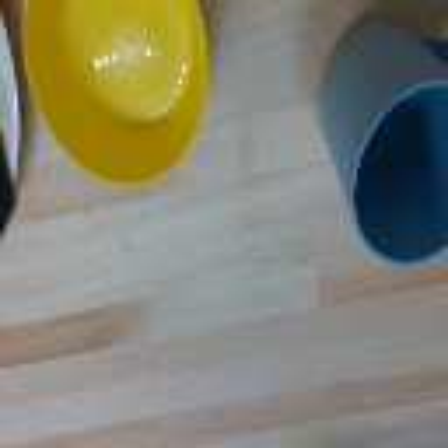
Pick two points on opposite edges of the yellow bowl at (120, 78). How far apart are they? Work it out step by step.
Real size ≈ 10.7 cm
Opposite edges: (33, 92), (204, 92)
Apparent size = 204 − 33 = 171 px
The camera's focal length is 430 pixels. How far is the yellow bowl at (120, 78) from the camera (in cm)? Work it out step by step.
Depth = focal length × real size ÷ apparent size = 430 × 10.7 ÷ 171 = 26.9 cm
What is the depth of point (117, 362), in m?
0.390
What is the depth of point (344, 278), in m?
0.356
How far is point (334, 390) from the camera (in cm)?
40.3
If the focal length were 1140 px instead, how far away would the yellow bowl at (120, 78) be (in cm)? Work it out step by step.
Depth = focal length × real size ÷ apparent size = 1140 × 10.7 ÷ 171 = 71.3 cm
